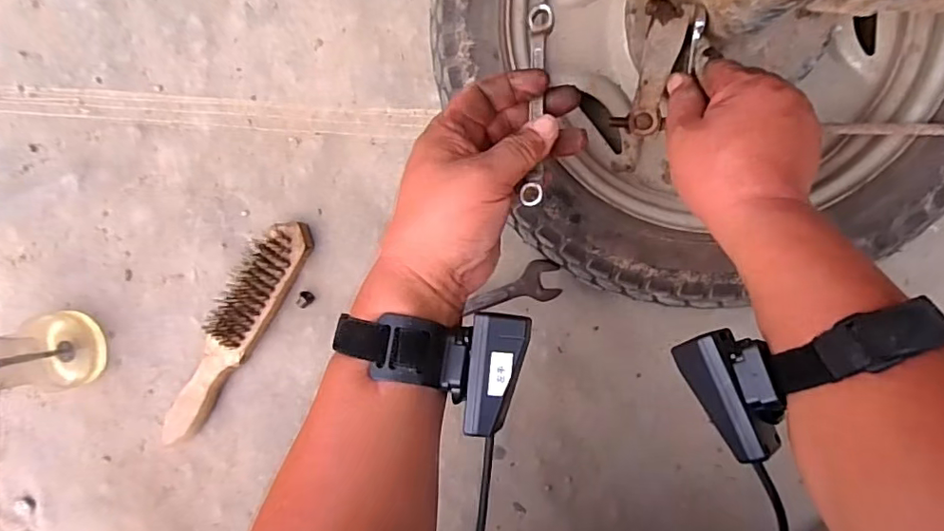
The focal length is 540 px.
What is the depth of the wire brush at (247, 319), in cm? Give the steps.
Edge pixels: (301, 221), (164, 443)
Real size across the view ~ 25.4 cm
Size in pixels = sqrt((301 - 164)**2 + (443 - 221)**2) = 261 px
Depth = focal length * real size / size in pixels = 540 * 25.4 / 261 = 52.6 cm
